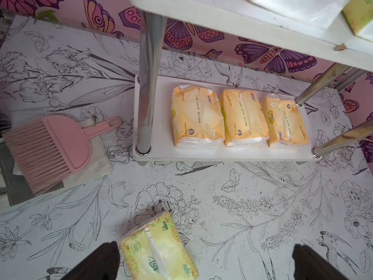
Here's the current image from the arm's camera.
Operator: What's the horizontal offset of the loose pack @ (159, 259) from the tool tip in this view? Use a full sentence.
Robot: To be in line with the loose pack @ (159, 259), the fingertips should slide 0.080 m left.
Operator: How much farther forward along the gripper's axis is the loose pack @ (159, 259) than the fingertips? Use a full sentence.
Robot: Measured along the approach axis, the fingertips are short of the loose pack @ (159, 259) by 0.142 m.
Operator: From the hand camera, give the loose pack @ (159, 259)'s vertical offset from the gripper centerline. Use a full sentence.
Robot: Measured in the wrist cam image, the loose pack @ (159, 259)'s vertical distance from the end effector's aim line is 0.215 m down.
